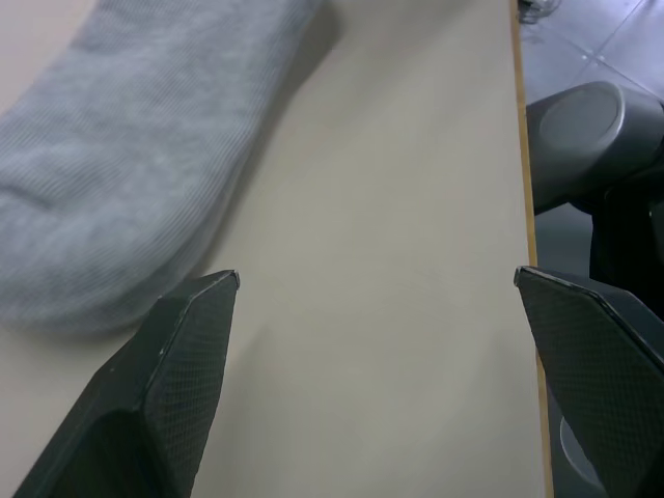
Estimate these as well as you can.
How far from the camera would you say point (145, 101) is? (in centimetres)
14.2
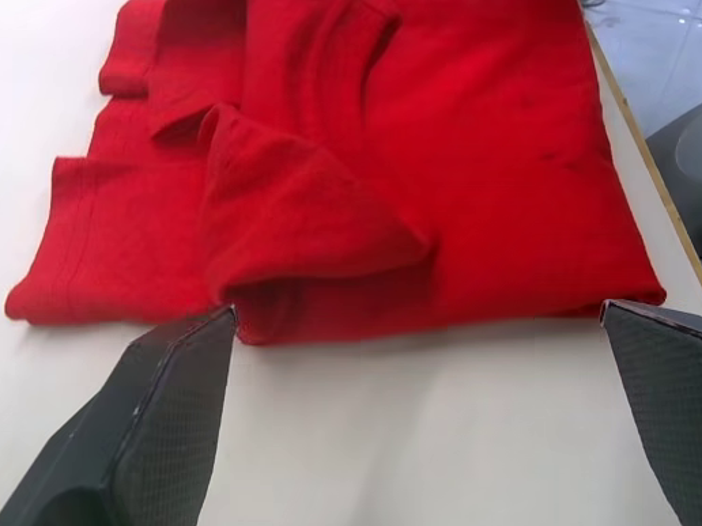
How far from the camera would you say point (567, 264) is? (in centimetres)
16.9
